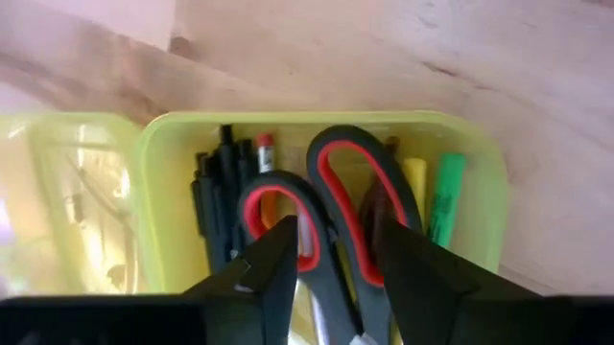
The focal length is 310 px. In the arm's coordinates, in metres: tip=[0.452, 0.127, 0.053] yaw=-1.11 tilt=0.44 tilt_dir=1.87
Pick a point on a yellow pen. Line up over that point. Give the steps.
Yellow pen: at (414, 182)
Where the gripper would land: (350, 214)
Offset right in the image: about 0.021 m
Offset up in the image: about 0.012 m
Image right, in the arm's axes = (cos(yaw), sin(yaw)) = (cos(-1.11), sin(-1.11)) = (0.445, -0.896)
Image up, in the arm's axes = (-sin(yaw), cos(yaw)) = (0.896, 0.445)
Move = offset right * image right + offset up * image up = 0.021 * (0.445, -0.896) + 0.012 * (0.896, 0.445) = (0.020, -0.013) m
Goal = tip + move = (0.452, 0.127) + (0.020, -0.013) = (0.472, 0.114) m
Length of the move = sqrt(0.020^2 + (-0.013)^2) = 0.024 m
Lined up already (within 0.02 m)? 0.024 >= 0.02, so no
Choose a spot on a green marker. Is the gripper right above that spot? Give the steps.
Green marker: at (445, 192)
Where the gripper would land: (350, 214)
Offset right in the image: about 0.033 m
Offset up in the image: about 0.008 m
Image right, in the arm's axes = (cos(yaw), sin(yaw)) = (cos(-1.11), sin(-1.11)) = (0.445, -0.896)
Image up, in the arm's axes = (-sin(yaw), cos(yaw)) = (0.896, 0.445)
Move = offset right * image right + offset up * image up = 0.033 * (0.445, -0.896) + 0.008 * (0.896, 0.445) = (0.022, -0.026) m
Goal = tip + move = (0.452, 0.127) + (0.022, -0.026) = (0.474, 0.101) m
Length of the move = sqrt(0.022^2 + (-0.026)^2) = 0.034 m
Lined up (within 0.02 m)? 0.034 >= 0.02, so no
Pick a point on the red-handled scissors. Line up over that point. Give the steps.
Red-handled scissors: at (331, 187)
Where the gripper would land: (350, 214)
Offset right in the image: about -0.008 m
Offset up in the image: about 0.011 m
Image right, in the arm's axes = (cos(yaw), sin(yaw)) = (cos(-1.11), sin(-1.11)) = (0.445, -0.896)
Image up, in the arm's axes = (-sin(yaw), cos(yaw)) = (0.896, 0.445)
Move = offset right * image right + offset up * image up = -0.008 * (0.445, -0.896) + 0.011 * (0.896, 0.445) = (0.006, 0.012) m
Goal = tip + move = (0.452, 0.127) + (0.006, 0.012) = (0.458, 0.139) m
Length of the move = sqrt(0.006^2 + 0.012^2) = 0.013 m
Lined up already (within 0.02 m)? 0.013 < 0.02, so yes
